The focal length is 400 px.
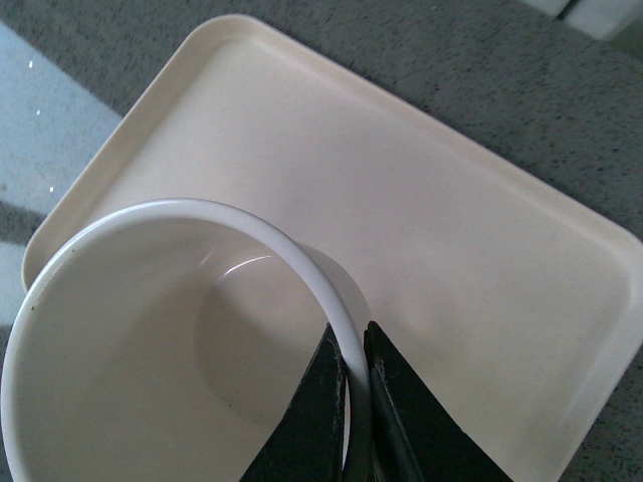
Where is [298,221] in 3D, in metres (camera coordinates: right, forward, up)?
(-0.013, 0.232, 0.014)

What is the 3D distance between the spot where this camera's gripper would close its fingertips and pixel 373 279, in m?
0.12

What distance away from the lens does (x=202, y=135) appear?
0.819ft

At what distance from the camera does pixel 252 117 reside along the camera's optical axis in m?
0.25

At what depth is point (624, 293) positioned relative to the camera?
0.675ft

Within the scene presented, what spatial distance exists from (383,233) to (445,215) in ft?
0.12

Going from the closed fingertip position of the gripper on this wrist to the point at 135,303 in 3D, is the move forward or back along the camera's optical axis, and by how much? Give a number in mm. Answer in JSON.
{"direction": "forward", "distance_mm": 39}

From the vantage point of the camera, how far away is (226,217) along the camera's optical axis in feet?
0.30

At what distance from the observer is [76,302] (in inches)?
4.44

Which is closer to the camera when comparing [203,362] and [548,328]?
[203,362]

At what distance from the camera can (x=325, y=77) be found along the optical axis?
0.812ft

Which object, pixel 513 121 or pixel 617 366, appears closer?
pixel 617 366

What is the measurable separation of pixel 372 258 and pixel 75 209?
0.597ft

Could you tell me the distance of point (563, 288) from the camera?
211mm

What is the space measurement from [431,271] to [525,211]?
0.204 feet

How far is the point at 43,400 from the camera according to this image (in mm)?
106

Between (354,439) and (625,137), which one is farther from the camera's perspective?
(625,137)

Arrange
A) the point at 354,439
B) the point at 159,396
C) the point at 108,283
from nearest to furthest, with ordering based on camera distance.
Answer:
the point at 354,439 < the point at 108,283 < the point at 159,396

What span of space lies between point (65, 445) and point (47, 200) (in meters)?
0.20

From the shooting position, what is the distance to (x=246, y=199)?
23.8cm

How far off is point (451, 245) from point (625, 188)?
0.10 metres

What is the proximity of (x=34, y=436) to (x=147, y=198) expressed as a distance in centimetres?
16.8

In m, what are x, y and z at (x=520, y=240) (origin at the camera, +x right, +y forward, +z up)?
(0.109, 0.217, 0.003)

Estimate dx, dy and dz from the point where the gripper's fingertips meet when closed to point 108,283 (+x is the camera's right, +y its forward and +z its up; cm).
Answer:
(-7.2, 1.9, 1.1)

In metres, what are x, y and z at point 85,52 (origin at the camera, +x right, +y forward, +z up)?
(-0.163, 0.274, 0.134)

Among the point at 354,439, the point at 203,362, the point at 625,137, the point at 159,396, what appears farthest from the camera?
the point at 625,137

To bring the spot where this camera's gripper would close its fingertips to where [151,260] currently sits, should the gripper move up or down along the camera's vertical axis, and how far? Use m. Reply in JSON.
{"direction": "up", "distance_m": 0.018}
